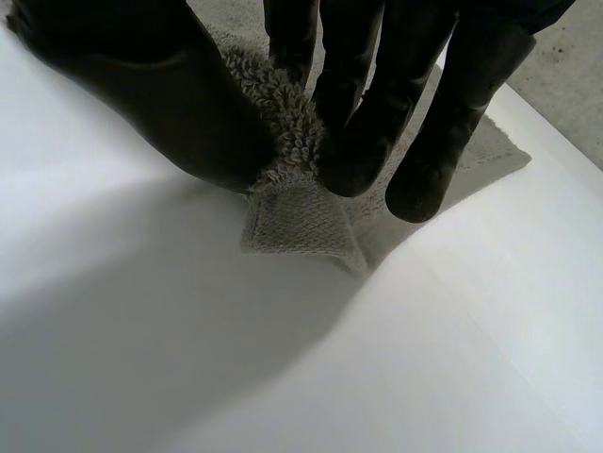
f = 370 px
Input: Estimate the camera's range to the spot at pixel (574, 133). I need it in centimetres.
Output: 57.7 cm
Input: Estimate the camera's range to the spot at pixel (545, 54). I need it in centimetres.
Output: 57.1 cm
Input: Estimate the camera's range to the spot at pixel (523, 144). I need it in centimetres.
Output: 47.7 cm
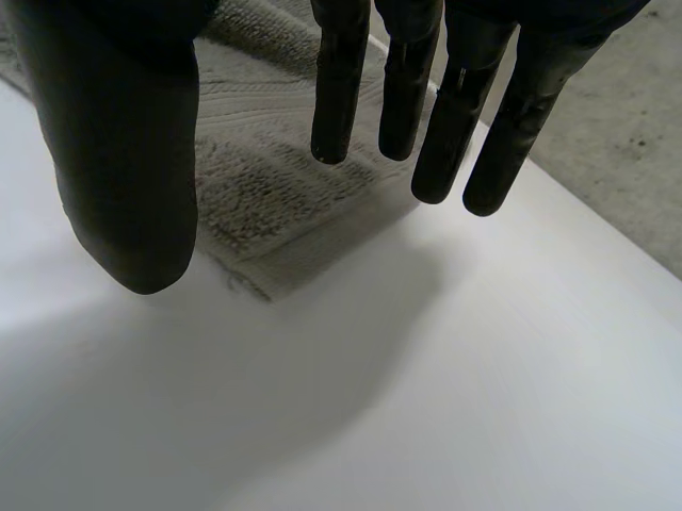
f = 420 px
Input: Estimate the camera's range to the spot at pixel (583, 105). I need it in centimetres.
Output: 44.6 cm
Input: Estimate the camera's range to the spot at pixel (616, 65). I need it in centimetres.
Output: 42.1 cm
Input: Estimate the camera's range to the spot at pixel (666, 232). I need it in centimetres.
Output: 42.6 cm
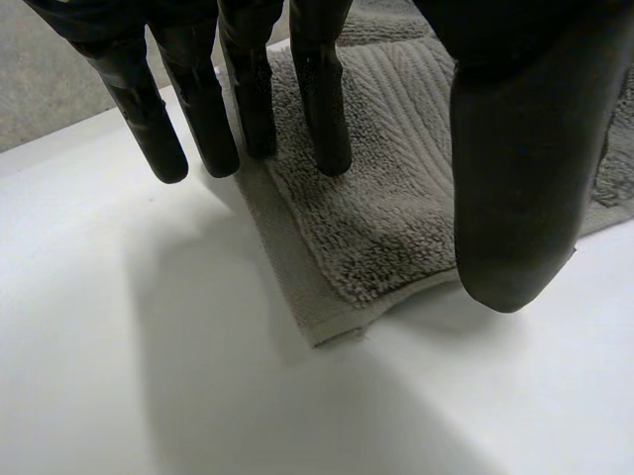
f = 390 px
Input: Estimate the camera's range to the spot at pixel (95, 131). I need it in centimetres.
Output: 47.0 cm
Input: Estimate the camera's range to the spot at pixel (22, 90). I need it in centimetres.
Output: 47.5 cm
Input: Estimate the camera's range to the spot at pixel (9, 152). I need it in centimetres.
Output: 47.3 cm
